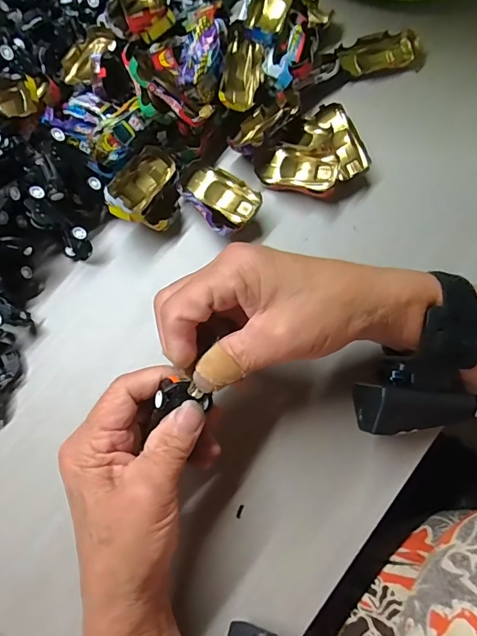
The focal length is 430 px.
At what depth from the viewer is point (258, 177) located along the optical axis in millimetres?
335

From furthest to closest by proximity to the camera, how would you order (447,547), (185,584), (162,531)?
(185,584)
(447,547)
(162,531)

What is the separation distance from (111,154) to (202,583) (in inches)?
11.55

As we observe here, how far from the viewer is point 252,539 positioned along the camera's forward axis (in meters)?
0.280

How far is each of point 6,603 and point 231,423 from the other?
7.18 inches

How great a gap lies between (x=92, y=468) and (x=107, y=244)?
0.182 m

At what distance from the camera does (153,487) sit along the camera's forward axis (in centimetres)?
20.8

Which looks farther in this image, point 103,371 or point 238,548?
point 103,371

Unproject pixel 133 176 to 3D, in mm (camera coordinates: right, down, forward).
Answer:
(-79, -106, 323)

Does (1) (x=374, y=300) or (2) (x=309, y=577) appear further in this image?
(2) (x=309, y=577)

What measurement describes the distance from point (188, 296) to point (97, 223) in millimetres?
168

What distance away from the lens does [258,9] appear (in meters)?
0.331

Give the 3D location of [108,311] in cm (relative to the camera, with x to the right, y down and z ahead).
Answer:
(-9.8, -0.5, 32.5)

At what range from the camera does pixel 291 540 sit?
0.280 meters

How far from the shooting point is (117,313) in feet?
1.064

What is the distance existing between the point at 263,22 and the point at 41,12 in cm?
17.8

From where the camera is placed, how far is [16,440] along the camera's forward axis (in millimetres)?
300

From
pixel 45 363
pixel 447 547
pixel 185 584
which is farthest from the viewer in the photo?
pixel 45 363

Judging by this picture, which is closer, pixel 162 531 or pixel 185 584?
pixel 162 531

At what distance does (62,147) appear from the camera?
12.07 inches

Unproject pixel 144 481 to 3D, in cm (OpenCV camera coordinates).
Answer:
(-4.6, 7.9, 20.8)

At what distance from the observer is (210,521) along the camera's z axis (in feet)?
0.919

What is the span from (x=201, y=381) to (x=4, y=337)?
180 millimetres
